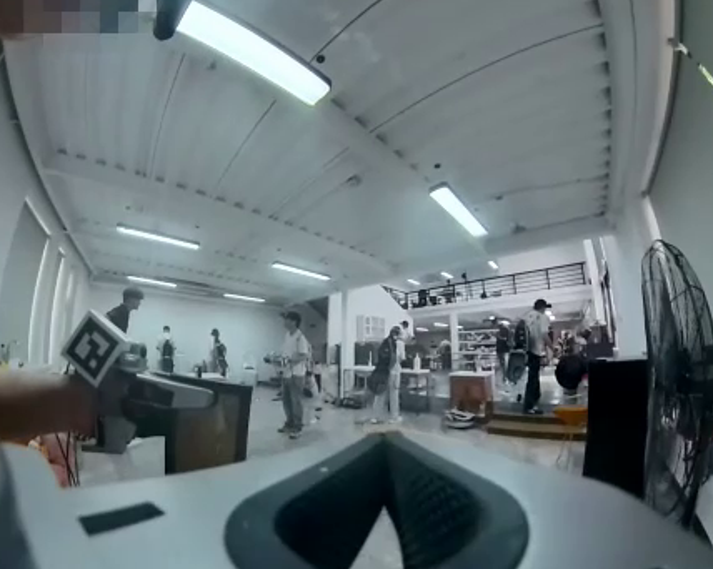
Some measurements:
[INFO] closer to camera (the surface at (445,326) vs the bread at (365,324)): Not in view.
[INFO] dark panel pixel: (212,421)
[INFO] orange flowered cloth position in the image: Can't see any orange flowered cloth.
